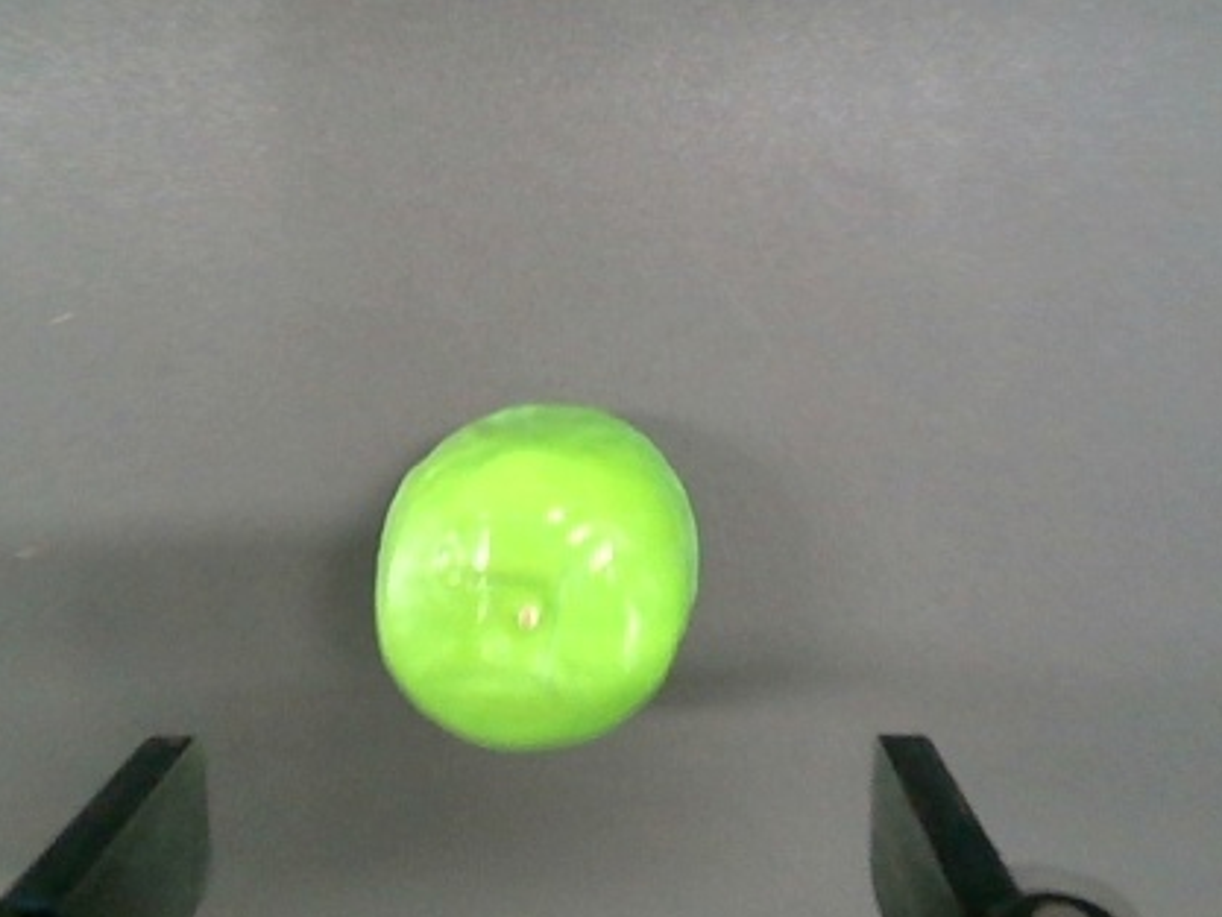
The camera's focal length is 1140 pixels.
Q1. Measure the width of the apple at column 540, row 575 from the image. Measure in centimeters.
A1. About 6.8 centimeters.

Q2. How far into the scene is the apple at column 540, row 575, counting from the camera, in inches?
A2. About 8.9 inches.

